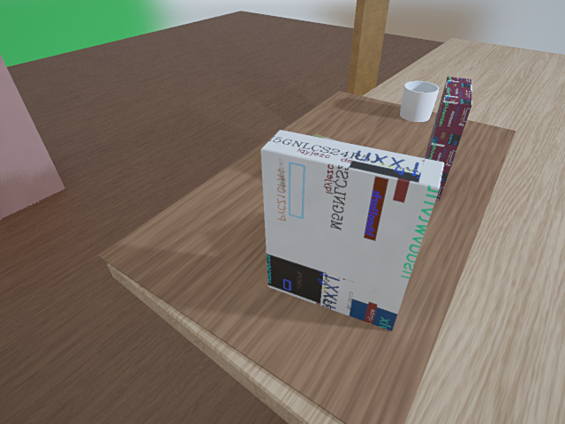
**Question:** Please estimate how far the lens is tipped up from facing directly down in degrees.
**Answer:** 51

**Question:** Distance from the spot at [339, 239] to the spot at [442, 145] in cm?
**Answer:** 22.4

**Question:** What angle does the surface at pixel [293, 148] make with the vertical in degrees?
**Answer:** 90

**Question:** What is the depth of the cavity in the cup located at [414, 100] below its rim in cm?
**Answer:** 5.1

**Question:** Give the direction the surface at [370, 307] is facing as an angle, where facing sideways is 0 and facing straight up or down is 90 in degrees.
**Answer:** 0

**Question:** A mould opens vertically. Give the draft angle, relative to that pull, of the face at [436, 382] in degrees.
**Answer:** 90

